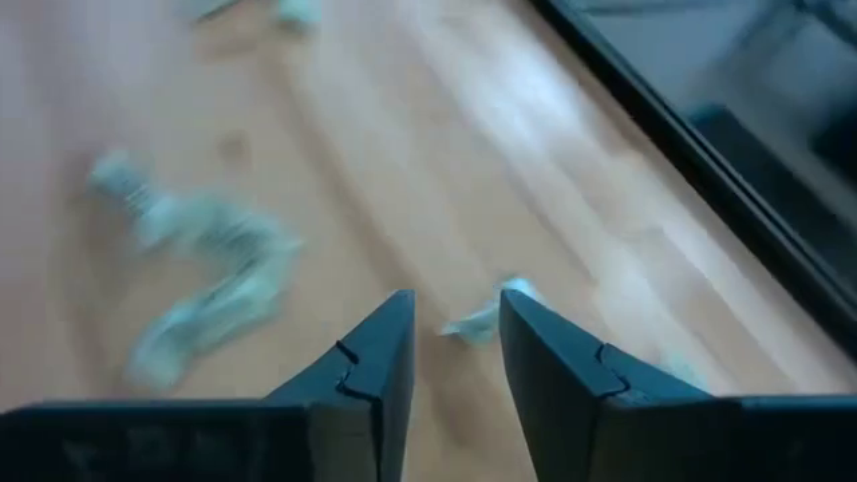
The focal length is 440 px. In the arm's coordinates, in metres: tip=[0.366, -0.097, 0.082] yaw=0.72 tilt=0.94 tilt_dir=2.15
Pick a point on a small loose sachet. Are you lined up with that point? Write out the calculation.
Small loose sachet: pixel (481, 319)
Spot straight below the gripper: (406, 401)
Gap right in the picture ≈ 0.034 m
Gap up in the picture ≈ 0.037 m
Picture right, in the arm's axes = (cos(yaw), sin(yaw)) = (cos(0.72), sin(0.72)) = (0.752, 0.659)
Picture up, in the arm's axes = (-sin(yaw), cos(yaw)) = (-0.659, 0.752)
Move = gap right * picture right + gap up * picture up = 0.034 * (0.752, 0.659) + 0.037 * (-0.659, 0.752) = (0.001, 0.050) m
Target = tip + move = (0.366, -0.097) + (0.001, 0.050) = (0.367, -0.047) m
Length of the move = sqrt(0.001^2 + 0.050^2) = 0.050 m
Lined up (within 0.02 m)? 0.050 >= 0.02, so no
